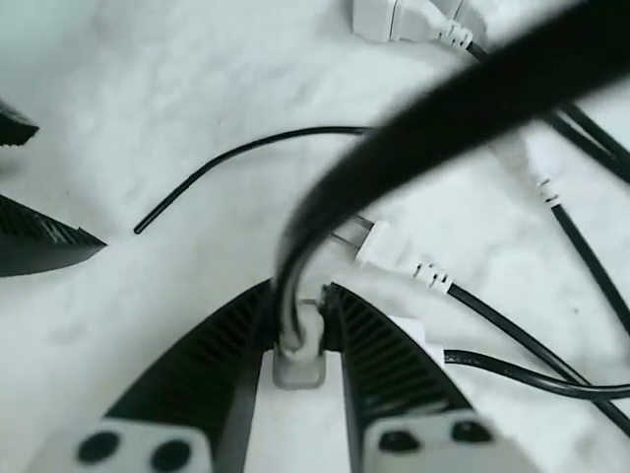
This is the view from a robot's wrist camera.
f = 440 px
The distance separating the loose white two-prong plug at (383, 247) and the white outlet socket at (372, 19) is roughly 0.115 m.
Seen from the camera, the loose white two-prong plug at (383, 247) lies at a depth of 0.177 m.
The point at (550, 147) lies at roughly 0.204 m from the camera.
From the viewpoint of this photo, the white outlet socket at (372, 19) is 0.214 m away.
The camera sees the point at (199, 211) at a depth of 0.203 m.
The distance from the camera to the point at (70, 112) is 0.227 m.
